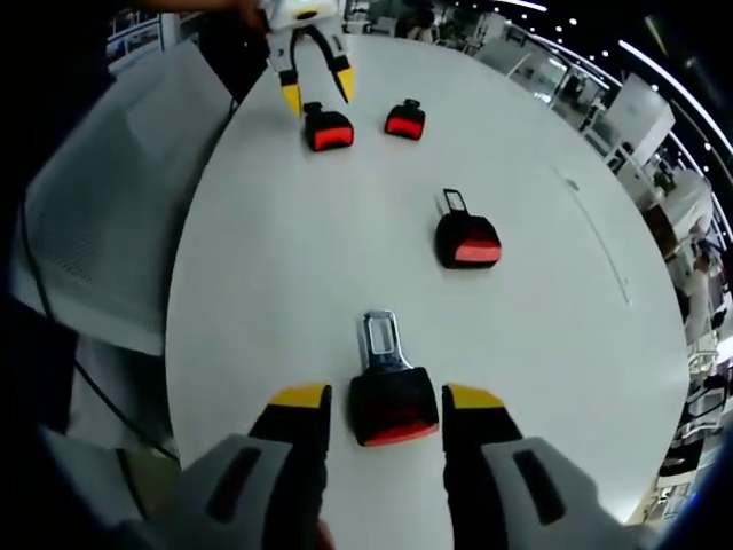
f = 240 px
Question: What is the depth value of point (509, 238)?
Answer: 23 centimetres

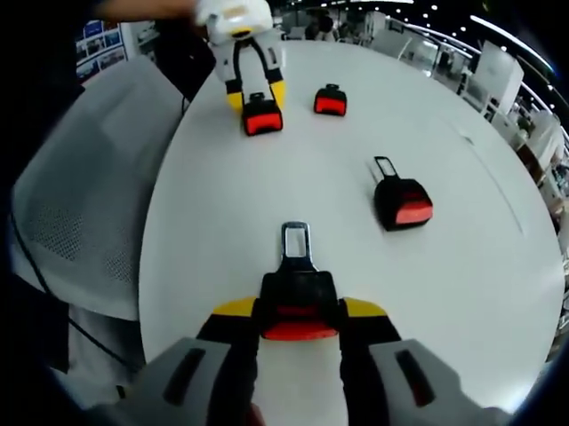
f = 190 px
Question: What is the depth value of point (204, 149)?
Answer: 22 centimetres

